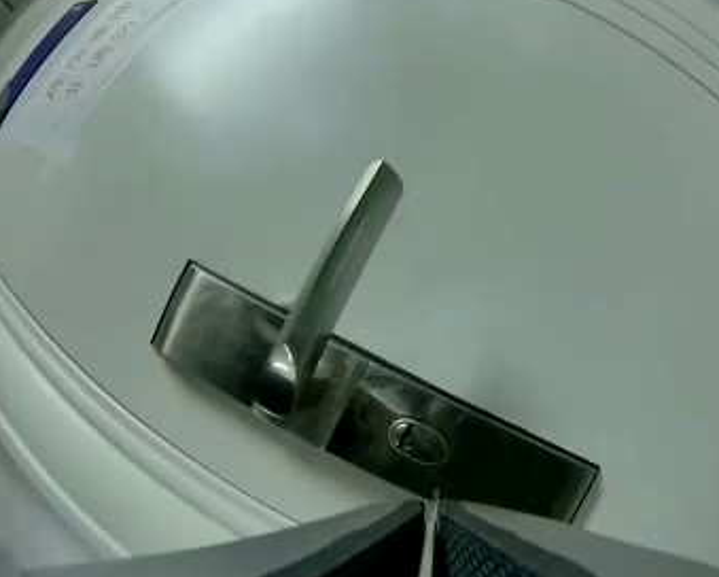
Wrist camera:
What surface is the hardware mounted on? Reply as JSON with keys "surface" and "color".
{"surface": "door", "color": "white"}
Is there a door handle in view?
Yes, a metal lever handle is in view.
Which has the lower depth value, the brushed steel plate seen at (x=512, y=457) or the point at (x=158, y=340)?
The brushed steel plate seen at (x=512, y=457) is closer.
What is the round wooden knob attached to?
It's not a round wooden knob but a metal lever, and it's attached to a rectangular metal plate.
dist the keyhole seen at (x=418, y=440) to the brushed steel plate seen at (x=512, y=457)?
I get 6 centimeters.
